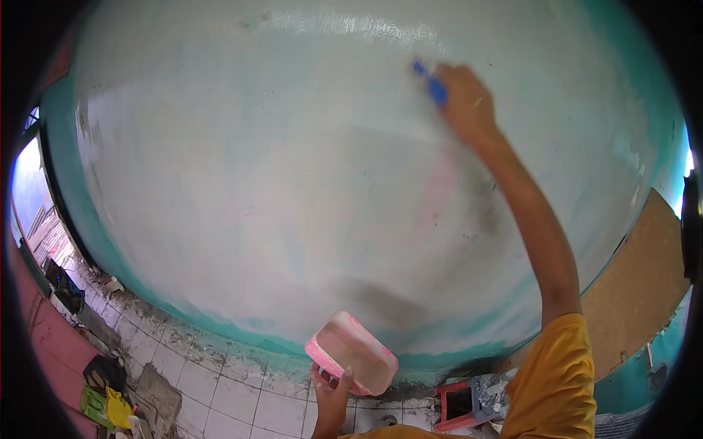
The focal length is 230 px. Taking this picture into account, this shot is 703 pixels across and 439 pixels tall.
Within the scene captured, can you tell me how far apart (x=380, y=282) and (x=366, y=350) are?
10.21 inches

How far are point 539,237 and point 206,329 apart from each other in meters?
1.788

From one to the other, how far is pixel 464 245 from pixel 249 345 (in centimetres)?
143.9

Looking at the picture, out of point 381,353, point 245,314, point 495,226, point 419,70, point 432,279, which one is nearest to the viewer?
point 419,70

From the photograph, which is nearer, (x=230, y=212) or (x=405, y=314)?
(x=230, y=212)

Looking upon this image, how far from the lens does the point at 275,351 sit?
124.6cm

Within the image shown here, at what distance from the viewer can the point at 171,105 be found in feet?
1.302

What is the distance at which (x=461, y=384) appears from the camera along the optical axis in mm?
971

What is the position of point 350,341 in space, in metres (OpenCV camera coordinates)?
(-0.011, 0.257, 0.459)

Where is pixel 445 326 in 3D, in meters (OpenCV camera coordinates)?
(0.384, 0.426, 0.841)

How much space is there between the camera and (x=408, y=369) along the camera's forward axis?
1.275 meters

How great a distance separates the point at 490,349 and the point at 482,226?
1.091m

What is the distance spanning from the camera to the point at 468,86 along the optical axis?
8.87 inches

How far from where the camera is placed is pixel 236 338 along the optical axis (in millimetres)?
1214

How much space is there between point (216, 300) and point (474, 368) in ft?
5.522

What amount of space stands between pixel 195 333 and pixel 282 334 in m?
0.846

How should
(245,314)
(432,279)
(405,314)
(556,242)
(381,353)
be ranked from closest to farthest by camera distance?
(556,242) < (381,353) < (432,279) < (405,314) < (245,314)

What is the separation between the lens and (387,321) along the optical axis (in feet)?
2.775

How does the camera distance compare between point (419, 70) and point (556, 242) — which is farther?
point (419, 70)

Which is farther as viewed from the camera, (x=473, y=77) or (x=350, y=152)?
(x=350, y=152)

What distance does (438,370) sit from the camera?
128.4 cm

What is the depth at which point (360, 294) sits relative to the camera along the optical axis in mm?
733

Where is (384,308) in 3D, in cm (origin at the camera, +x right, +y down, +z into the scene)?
(10.3, 29.7, 78.1)
